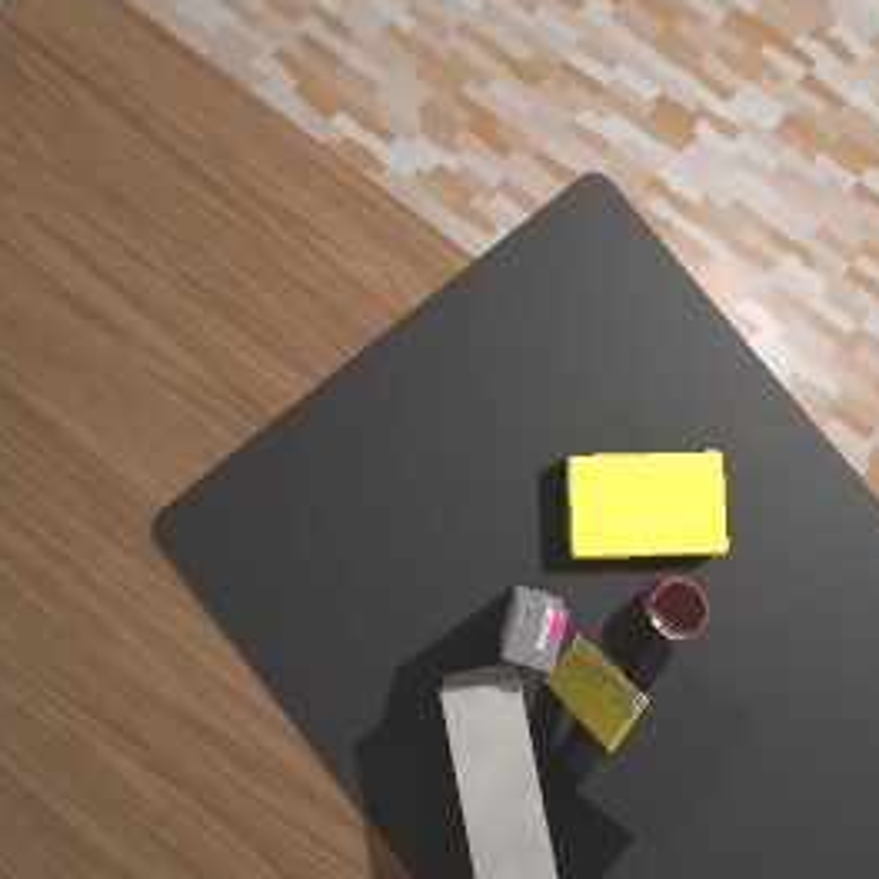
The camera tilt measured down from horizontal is 87°.
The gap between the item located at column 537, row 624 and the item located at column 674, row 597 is 5.9 cm.
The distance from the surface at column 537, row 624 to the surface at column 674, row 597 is 12.9 cm.
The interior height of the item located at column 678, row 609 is 3.2 cm.
